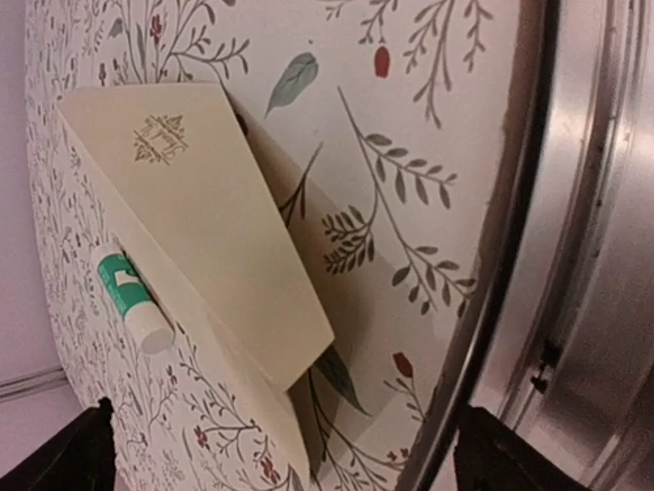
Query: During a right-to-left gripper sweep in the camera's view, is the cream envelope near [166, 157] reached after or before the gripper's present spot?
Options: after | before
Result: after
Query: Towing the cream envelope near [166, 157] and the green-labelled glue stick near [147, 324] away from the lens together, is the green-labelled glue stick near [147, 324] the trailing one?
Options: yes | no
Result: no
